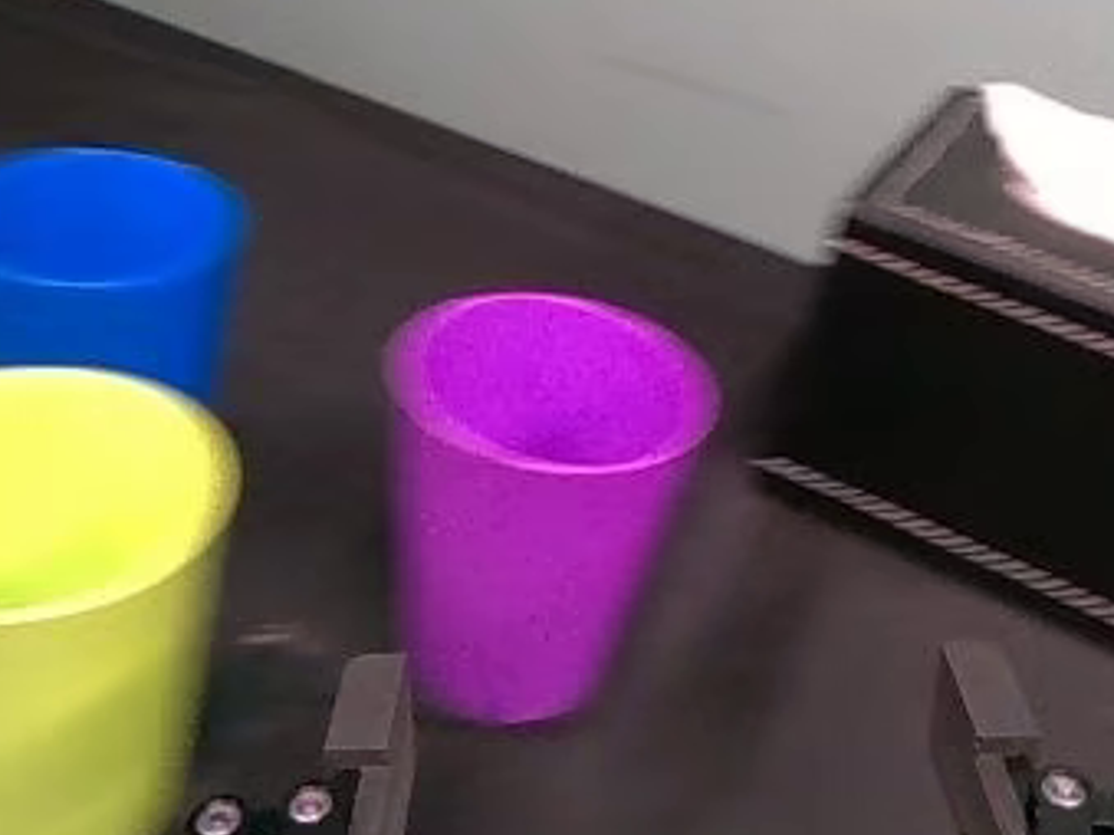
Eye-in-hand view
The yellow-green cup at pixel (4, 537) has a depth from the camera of 10 inches.
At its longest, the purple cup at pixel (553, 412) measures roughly 4 inches.
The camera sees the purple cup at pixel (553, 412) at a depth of 12 inches.
